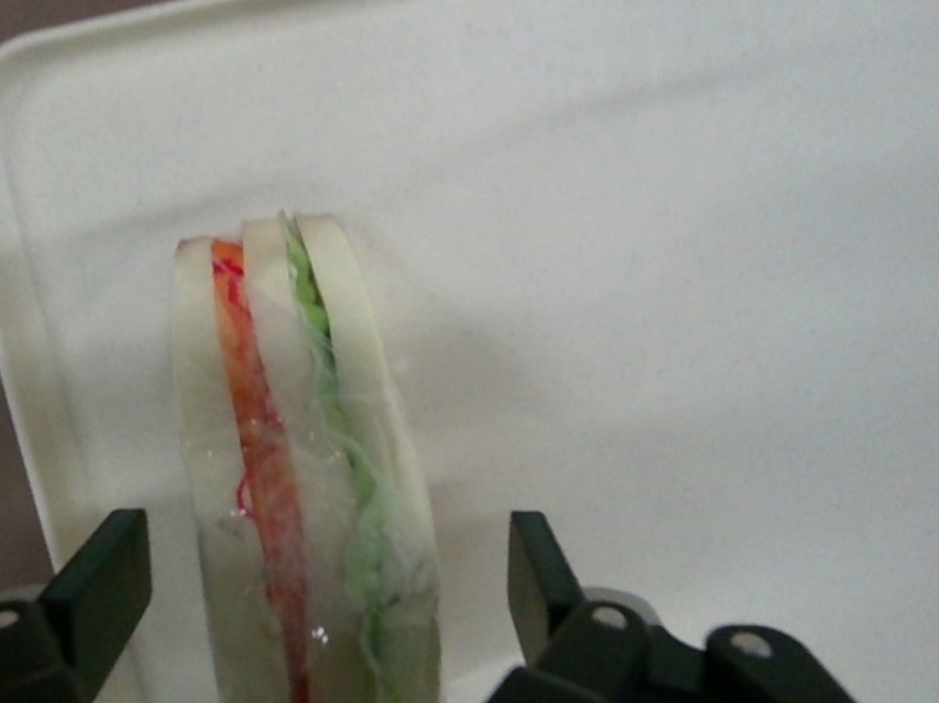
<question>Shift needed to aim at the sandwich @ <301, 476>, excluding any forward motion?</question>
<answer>Left 0.005 meters, up 0.020 meters</answer>
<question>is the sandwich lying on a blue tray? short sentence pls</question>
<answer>No, the tray under the sandwich is cream or off-white, not blue.</answer>
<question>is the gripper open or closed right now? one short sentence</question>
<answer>The gripper is open.</answer>
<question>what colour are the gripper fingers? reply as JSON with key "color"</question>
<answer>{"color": "black"}</answer>
